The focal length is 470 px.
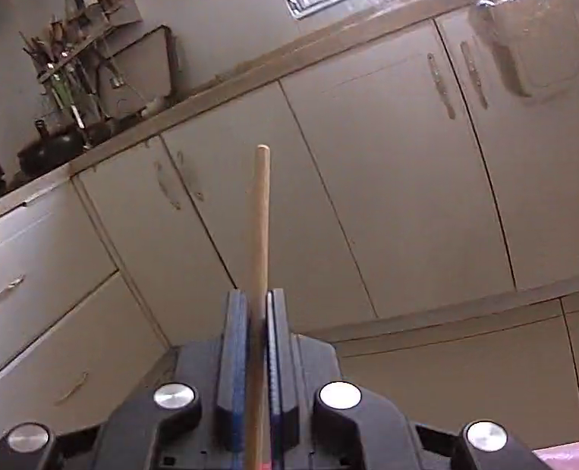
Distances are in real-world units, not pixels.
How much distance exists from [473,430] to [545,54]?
815 millimetres

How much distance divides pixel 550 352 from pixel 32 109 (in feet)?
6.769

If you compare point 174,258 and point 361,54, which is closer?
point 361,54

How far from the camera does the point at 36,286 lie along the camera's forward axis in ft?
3.761

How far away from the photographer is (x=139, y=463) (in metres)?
0.064

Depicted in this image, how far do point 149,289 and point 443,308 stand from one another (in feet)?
2.936

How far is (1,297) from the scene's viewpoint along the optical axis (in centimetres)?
103.6

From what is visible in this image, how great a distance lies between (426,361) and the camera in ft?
3.592

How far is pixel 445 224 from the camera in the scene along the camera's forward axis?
3.367 ft

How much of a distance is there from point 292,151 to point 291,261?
29.7 cm

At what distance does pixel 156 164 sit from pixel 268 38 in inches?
24.58

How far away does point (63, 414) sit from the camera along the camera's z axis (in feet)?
3.657

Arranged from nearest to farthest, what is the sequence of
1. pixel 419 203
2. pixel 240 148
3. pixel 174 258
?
1. pixel 419 203
2. pixel 240 148
3. pixel 174 258

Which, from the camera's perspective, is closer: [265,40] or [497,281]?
[497,281]

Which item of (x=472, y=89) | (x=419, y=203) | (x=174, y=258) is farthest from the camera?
(x=174, y=258)

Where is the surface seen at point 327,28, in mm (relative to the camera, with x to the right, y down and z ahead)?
(127, -647, 1368)

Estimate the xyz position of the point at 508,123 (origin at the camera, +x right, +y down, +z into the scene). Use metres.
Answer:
(0.455, -0.219, 0.870)

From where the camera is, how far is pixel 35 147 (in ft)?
4.560

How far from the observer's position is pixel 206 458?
0.238ft

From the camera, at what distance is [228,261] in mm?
1283

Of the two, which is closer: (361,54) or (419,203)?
(361,54)

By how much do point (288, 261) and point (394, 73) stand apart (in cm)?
55.3

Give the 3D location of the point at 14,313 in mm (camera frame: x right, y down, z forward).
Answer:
(-716, 223, 1067)
